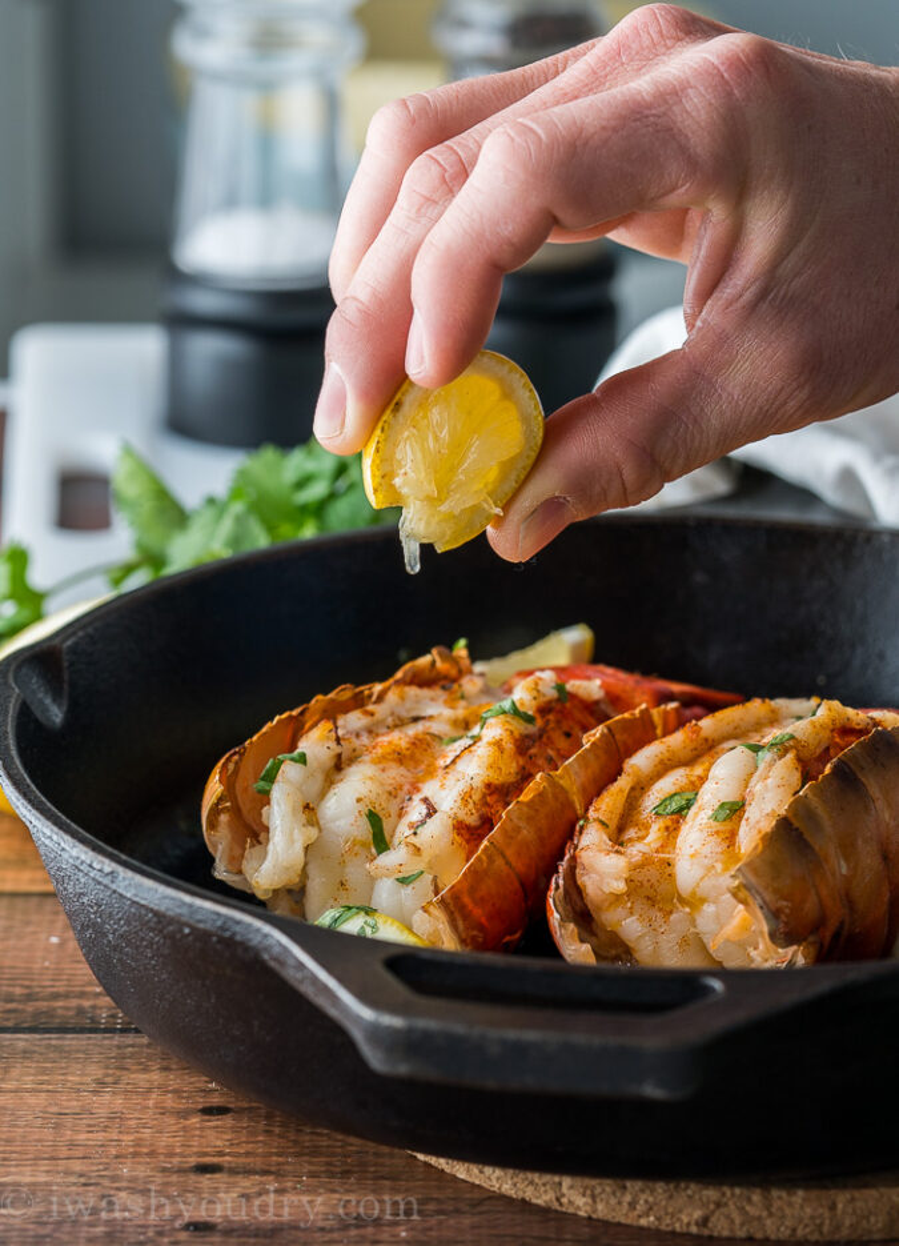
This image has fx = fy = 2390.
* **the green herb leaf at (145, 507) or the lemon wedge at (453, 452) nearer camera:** the lemon wedge
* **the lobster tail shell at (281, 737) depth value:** 52 centimetres
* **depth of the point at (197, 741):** 58 centimetres
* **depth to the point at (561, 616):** 62 centimetres
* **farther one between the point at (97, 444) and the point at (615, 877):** the point at (97, 444)
